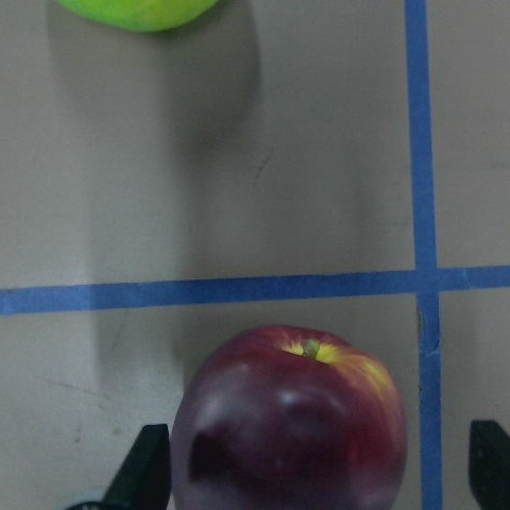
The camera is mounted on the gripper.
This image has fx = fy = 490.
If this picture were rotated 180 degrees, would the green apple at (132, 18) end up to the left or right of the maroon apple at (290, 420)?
right

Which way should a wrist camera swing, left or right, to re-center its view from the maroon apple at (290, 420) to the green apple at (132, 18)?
left

